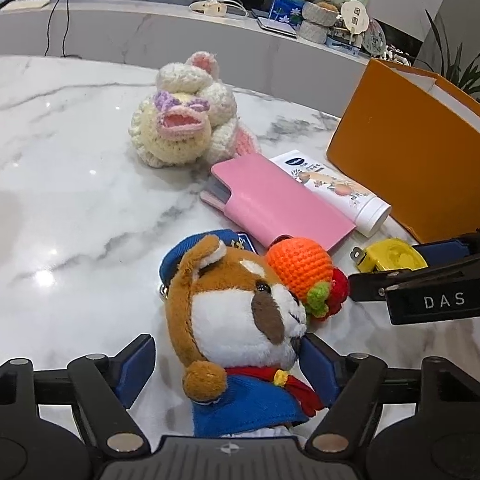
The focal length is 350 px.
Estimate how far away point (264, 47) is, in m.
1.16
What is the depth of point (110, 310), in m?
0.18
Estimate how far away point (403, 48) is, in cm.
136.1
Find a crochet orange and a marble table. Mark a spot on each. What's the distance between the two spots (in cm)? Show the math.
Crochet orange: pixel (299, 267), depth: about 17.9 cm
Marble table: pixel (40, 178), depth: about 23.5 cm
Offset in the image plane: about 19.2 cm
Depth offset = 23.5 - 17.9 = 5.6 cm
Straight-line distance = sqrt(offset in the image plane^2 + depth offset^2) = sqrt(19.2^2 + 5.6^2) = 20.0 cm
